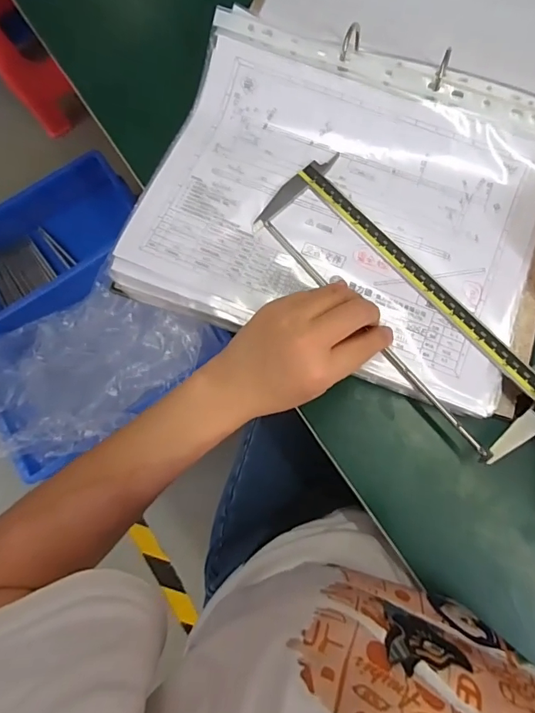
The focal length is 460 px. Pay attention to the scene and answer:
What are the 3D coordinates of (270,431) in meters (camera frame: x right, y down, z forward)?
(0.009, 0.086, 0.578)

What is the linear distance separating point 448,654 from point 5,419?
0.798 meters

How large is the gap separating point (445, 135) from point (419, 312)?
14.8cm

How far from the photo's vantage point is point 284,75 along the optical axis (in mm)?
357

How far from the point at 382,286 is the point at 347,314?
63 millimetres

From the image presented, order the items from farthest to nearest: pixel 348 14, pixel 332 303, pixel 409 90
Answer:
pixel 348 14, pixel 409 90, pixel 332 303

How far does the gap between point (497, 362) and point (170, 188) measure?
0.950 feet

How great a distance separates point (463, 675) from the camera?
232mm

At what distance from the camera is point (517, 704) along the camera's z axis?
0.745 ft

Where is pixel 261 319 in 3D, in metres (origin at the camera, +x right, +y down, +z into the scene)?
(-0.002, -0.027, 0.302)

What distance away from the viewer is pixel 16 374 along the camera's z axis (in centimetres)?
86.7

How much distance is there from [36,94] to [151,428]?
117.9cm

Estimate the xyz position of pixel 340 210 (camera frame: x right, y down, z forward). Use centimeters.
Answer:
(6.0, -11.9, 35.0)

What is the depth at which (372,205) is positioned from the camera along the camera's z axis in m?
0.347

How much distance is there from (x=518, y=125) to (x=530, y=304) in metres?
0.142

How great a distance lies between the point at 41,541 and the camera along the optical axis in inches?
11.67

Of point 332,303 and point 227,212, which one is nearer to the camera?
point 332,303

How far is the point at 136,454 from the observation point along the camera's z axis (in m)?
0.313

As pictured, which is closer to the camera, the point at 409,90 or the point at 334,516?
the point at 409,90

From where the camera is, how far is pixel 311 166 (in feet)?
1.179

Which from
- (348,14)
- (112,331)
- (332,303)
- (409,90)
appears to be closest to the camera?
(332,303)

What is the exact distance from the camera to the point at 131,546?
104.3 cm
